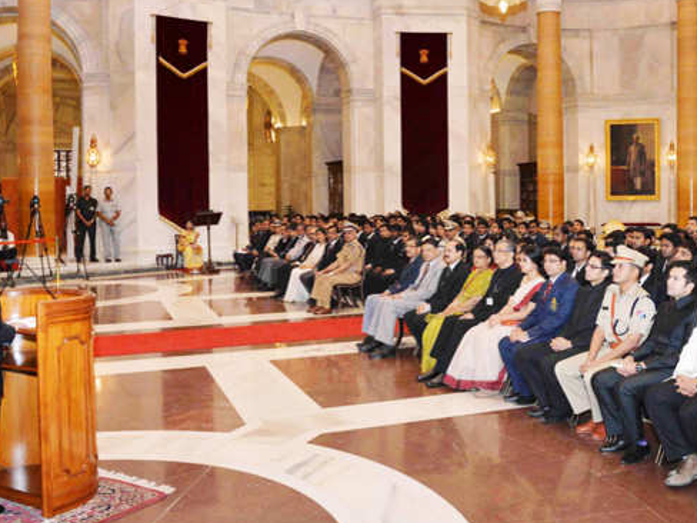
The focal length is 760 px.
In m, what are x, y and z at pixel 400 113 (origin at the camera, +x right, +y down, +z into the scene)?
(1.29, -3.67, 18.81)

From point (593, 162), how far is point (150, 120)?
12.1 meters

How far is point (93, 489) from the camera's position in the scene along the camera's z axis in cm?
403

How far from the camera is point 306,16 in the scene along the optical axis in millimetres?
18570

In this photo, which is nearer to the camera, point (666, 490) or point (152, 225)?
point (666, 490)

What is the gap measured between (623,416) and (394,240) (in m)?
6.02

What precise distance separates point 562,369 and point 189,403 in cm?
284

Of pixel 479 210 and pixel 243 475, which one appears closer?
pixel 243 475

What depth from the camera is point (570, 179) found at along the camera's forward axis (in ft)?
70.8

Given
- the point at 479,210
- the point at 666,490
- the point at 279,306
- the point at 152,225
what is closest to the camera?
the point at 666,490

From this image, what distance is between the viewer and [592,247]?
23.8ft

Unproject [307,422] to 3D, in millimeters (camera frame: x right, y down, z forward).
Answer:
(-294, 1156, 5481)

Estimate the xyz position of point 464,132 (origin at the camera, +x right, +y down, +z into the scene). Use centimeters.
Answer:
(293, -326, 1913)

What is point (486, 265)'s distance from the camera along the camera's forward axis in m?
7.17

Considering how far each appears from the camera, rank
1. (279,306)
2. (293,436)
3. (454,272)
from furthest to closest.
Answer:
1. (279,306)
2. (454,272)
3. (293,436)

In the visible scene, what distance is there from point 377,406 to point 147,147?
1188cm

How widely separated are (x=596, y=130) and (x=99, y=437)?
18746 millimetres

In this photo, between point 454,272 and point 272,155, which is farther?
point 272,155

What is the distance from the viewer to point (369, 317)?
8.08m

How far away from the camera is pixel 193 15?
16684 mm

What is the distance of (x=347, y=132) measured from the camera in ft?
63.6

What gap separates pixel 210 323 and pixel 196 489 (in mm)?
5521

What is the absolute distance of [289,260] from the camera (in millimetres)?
12761
